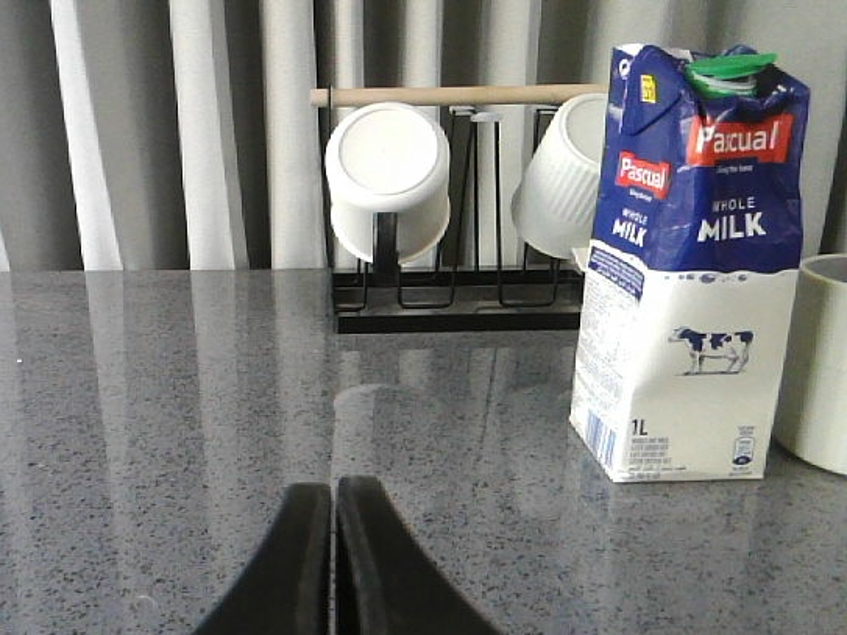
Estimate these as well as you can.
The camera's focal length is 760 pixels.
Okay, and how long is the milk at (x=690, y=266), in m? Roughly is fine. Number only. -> 0.19
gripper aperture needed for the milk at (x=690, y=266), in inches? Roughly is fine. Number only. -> 4
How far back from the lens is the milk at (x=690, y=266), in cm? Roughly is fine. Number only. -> 33
